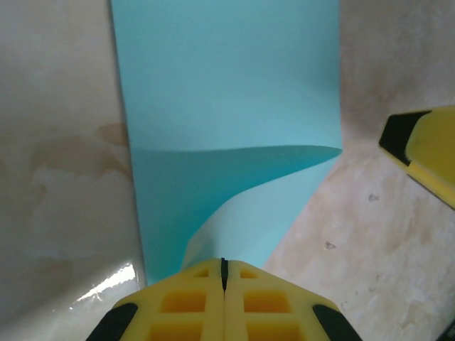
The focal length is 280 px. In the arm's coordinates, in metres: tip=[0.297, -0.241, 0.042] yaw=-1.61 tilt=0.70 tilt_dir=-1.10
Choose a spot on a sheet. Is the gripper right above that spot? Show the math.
Sheet: pixel (227, 85)
Where the gripper would land: (185, 247)
Gap right in the image ≈ 0.019 m
Gap up in the image ≈ 0.067 m
Image right, in the arm's axes = (cos(yaw), sin(yaw)) = (cos(-1.61), sin(-1.61)) = (-0.039, -0.999)
Image up, in the arm's axes = (-sin(yaw), cos(yaw)) = (0.999, -0.039)
Move = gap right * image right + gap up * image up = 0.019 * (-0.039, -0.999) + 0.067 * (0.999, -0.039) = (0.066, -0.022) m
Goal = tip + move = (0.297, -0.241) + (0.066, -0.022) = (0.363, -0.263) m
Length of the move = sqrt(0.066^2 + (-0.022)^2) = 0.070 m
Lined up (within 0.02 m)? 0.070 >= 0.02, so no
